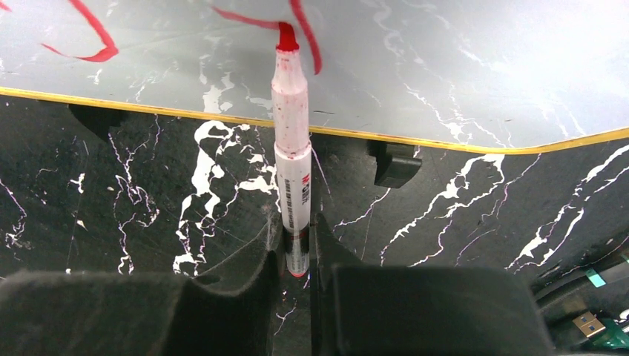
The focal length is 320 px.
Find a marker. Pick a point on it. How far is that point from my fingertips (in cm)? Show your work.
Where the fingertips would meet: pixel (297, 219), depth ≈ 14.9 cm
Marker: pixel (289, 84), depth ≈ 7.1 cm
Ahead = object depth − fingertip depth = 7.1 − 14.9 = -7.8 cm
Right of the fingertips ≈ 0.2 cm
Down from the fingertips ≈ -3.9 cm
Total distance = √(ahead² + right² + down²) = √((-7.8)² + 0.2² + (-3.9)²) = 8.7 cm
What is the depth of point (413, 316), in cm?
3.1
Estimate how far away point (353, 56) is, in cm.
7.2
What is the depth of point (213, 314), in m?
0.035
